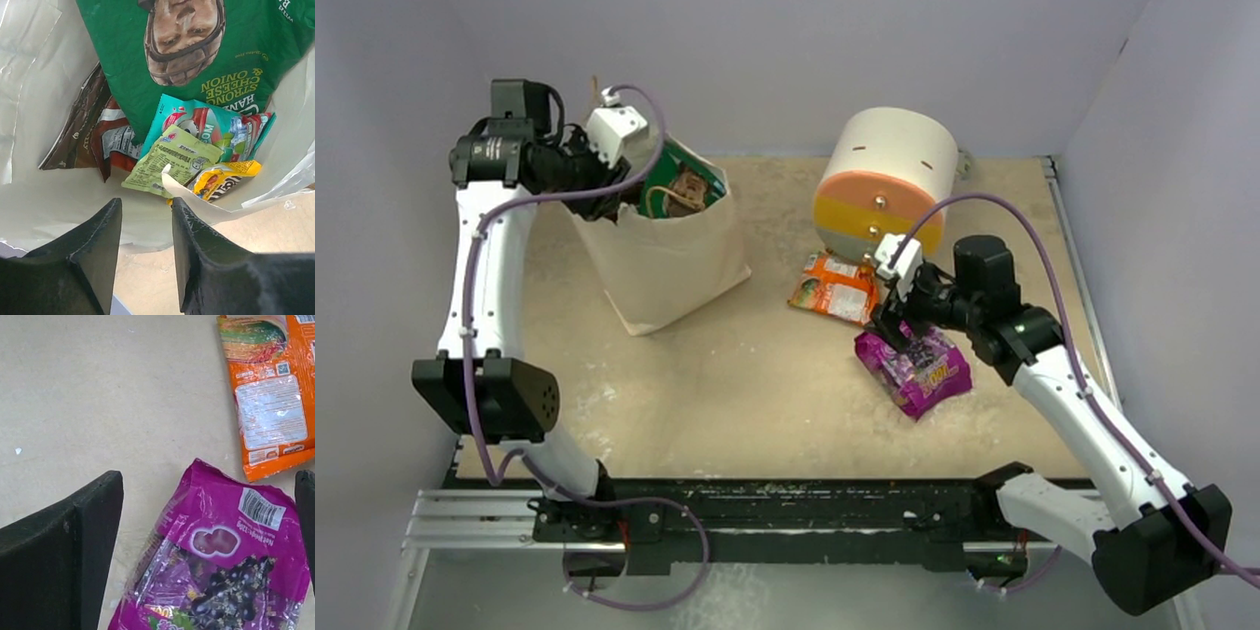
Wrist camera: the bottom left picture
The orange packet located at (284, 391) is located 213 millimetres from the end effector's fingertips.
Relative to my fingers, the purple packet located at (224, 583) is on my right.
